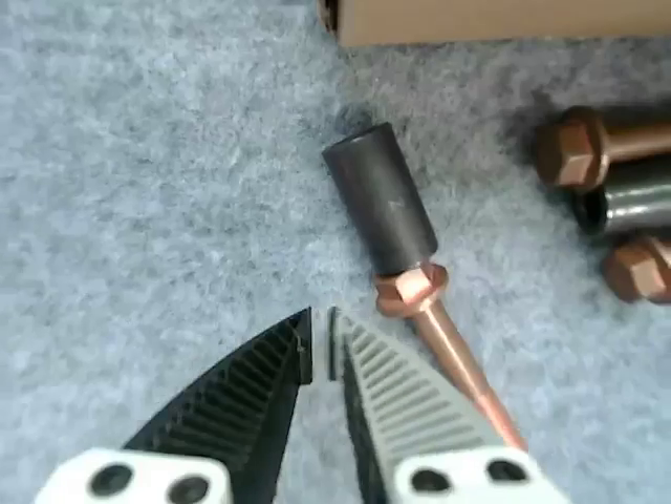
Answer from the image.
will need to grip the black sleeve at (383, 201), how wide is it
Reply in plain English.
The span of the black sleeve at (383, 201) from edge to edge is 18 mm.
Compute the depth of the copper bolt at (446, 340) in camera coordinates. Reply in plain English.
The copper bolt at (446, 340) has a depth from the camera of 129 mm.
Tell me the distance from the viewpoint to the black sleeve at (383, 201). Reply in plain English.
Seen from the camera, the black sleeve at (383, 201) lies at a depth of 114 mm.
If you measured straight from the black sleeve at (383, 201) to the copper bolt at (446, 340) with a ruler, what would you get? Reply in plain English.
From the black sleeve at (383, 201) to the copper bolt at (446, 340) it is 44 mm.
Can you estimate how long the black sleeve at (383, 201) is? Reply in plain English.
The maximum extent of the black sleeve at (383, 201) is roughly 35 mm.
